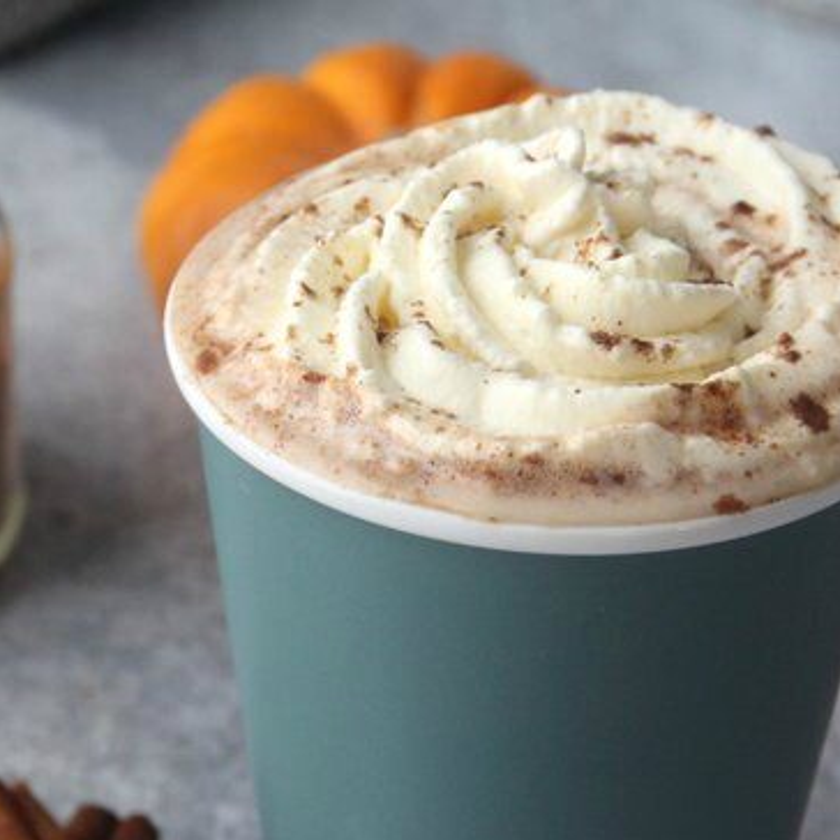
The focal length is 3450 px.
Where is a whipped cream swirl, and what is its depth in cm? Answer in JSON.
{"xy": [566, 315], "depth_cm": 39.7}
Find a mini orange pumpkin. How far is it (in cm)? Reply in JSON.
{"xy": [305, 132], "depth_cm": 58.5}
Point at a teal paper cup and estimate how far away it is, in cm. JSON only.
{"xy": [527, 792], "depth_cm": 40.3}
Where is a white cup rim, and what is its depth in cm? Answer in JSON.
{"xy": [531, 529], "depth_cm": 37.7}
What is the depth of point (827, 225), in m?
0.409
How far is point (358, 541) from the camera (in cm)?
39.0
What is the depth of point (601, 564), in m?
0.381
